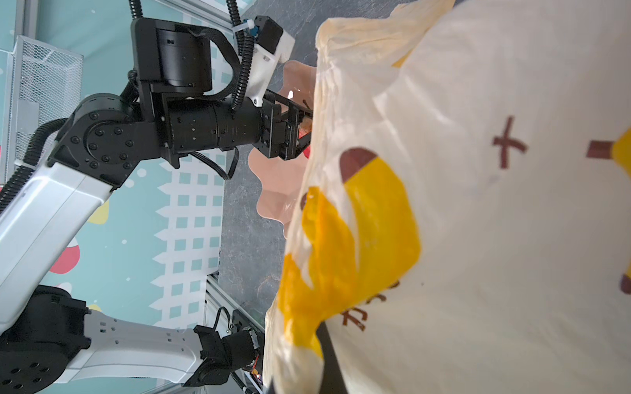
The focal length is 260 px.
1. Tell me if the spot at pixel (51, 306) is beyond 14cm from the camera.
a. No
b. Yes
b
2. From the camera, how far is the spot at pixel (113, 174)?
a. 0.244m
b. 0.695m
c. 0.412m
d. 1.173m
a
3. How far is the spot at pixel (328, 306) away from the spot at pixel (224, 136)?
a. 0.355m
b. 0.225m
b
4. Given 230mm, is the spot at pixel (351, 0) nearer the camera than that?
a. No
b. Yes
a
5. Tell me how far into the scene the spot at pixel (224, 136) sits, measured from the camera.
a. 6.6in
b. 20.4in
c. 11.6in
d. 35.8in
c
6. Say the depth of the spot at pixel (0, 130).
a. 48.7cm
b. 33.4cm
a
